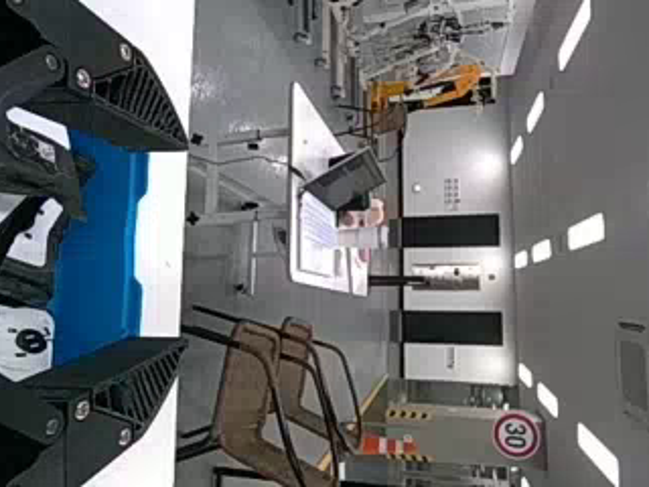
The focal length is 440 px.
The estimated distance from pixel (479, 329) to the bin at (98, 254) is 9.7 meters.
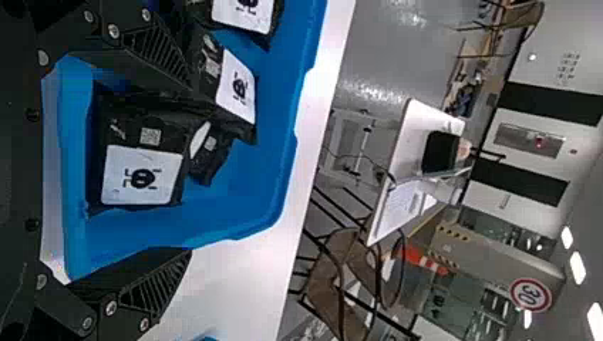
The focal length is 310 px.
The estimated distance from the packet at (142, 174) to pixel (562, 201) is 10.5 meters.
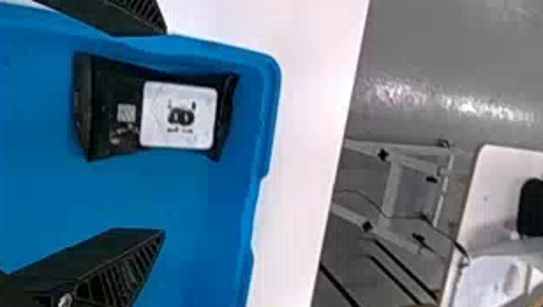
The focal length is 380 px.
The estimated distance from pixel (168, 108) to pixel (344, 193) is 1.6 meters.
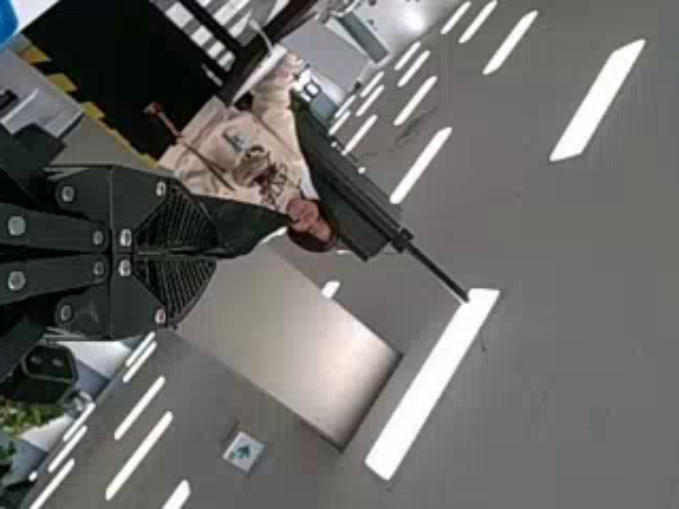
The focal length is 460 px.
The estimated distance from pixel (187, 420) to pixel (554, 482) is 4.1 meters.
